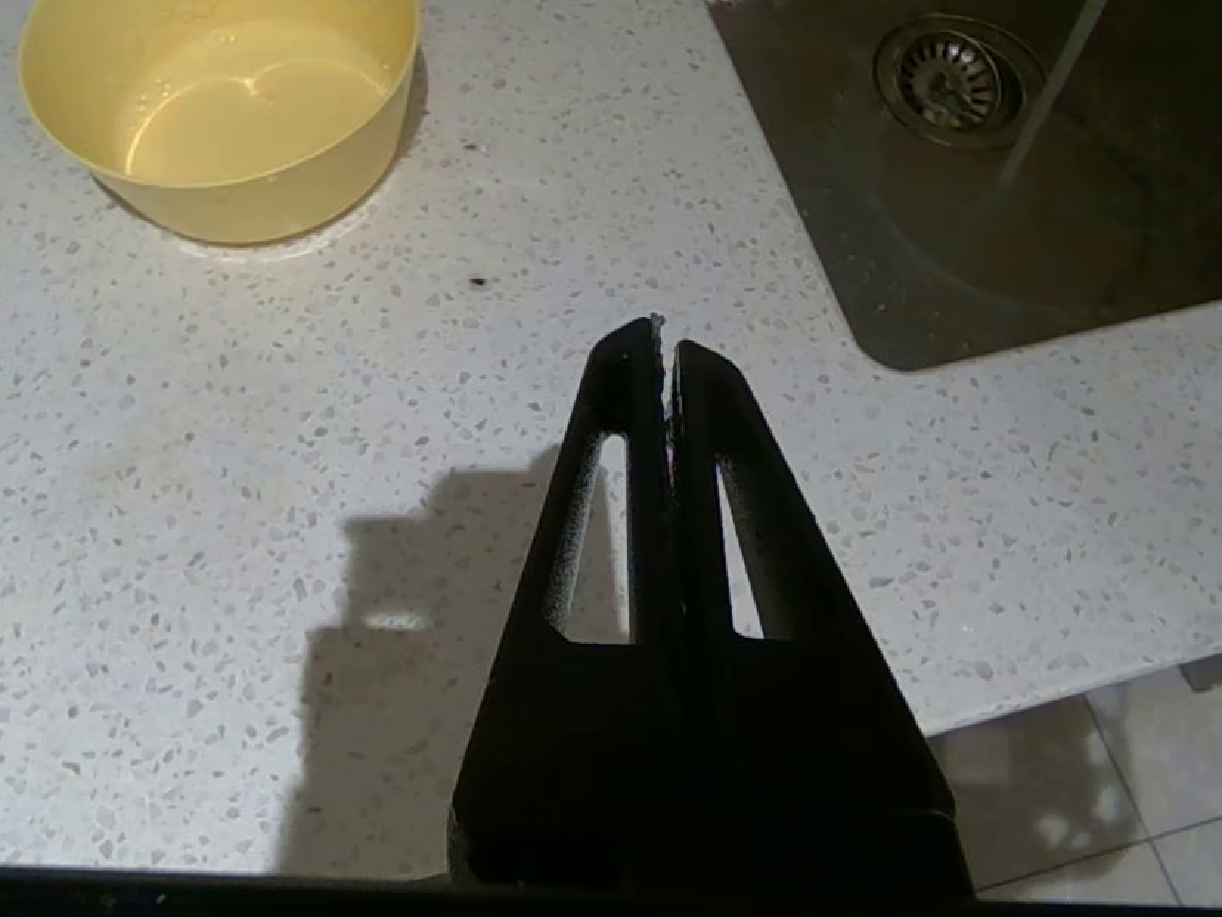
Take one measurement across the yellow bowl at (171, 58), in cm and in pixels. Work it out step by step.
Physical span ≈ 12.8 cm
Edge pixels: (20, 35), (411, 96)
Span in the image = √((411 - 20)² + (96 - 35)²) = 396 px
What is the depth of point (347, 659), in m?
0.256
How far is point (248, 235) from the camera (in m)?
0.314
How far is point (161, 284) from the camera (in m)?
0.313
